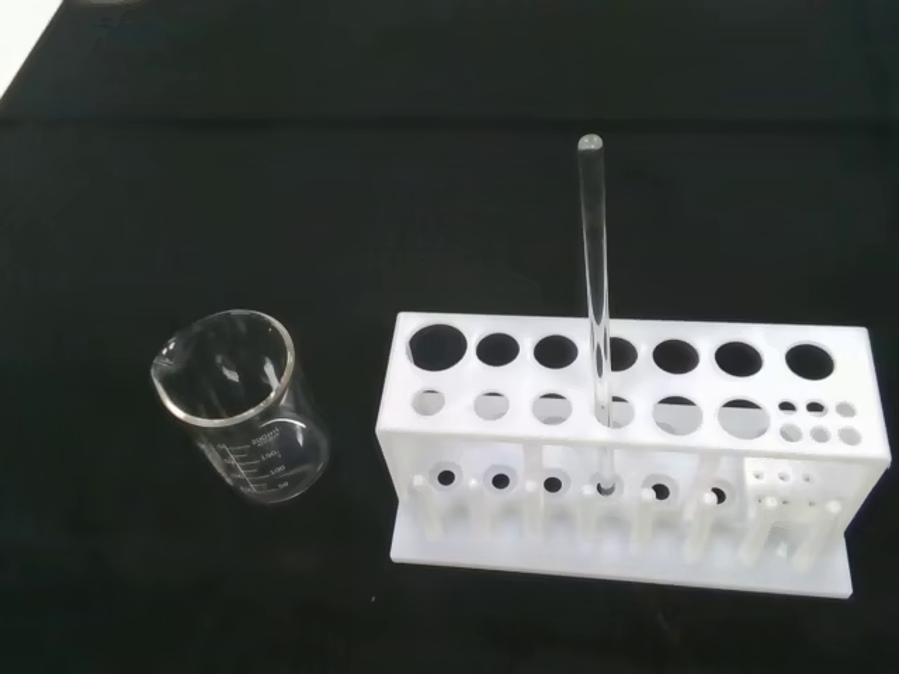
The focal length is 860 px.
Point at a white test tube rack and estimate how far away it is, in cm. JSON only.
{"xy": [503, 492], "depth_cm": 46.8}
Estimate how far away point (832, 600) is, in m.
0.423
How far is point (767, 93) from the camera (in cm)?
63.9
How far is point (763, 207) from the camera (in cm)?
57.5
